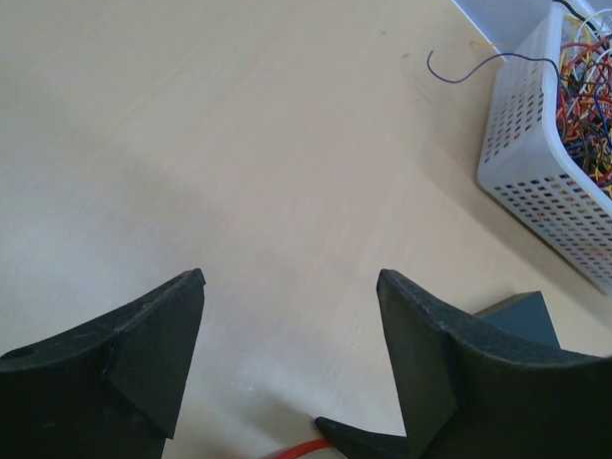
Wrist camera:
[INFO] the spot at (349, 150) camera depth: 0.34 m
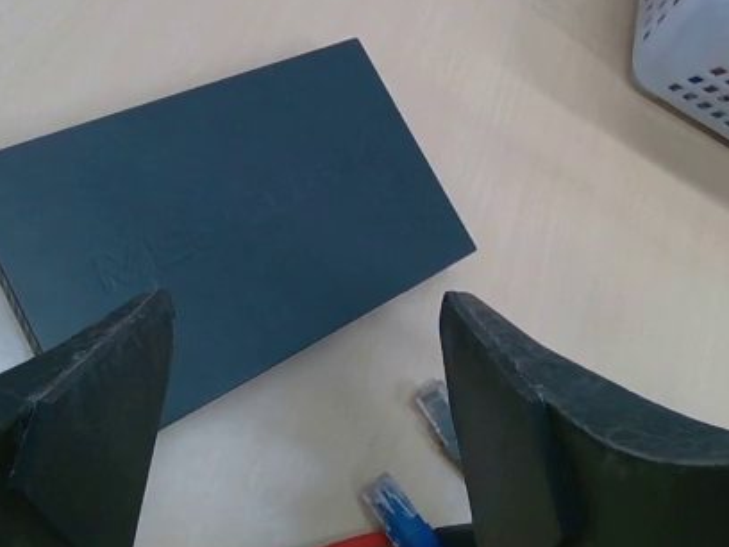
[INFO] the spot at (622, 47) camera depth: 0.39 m
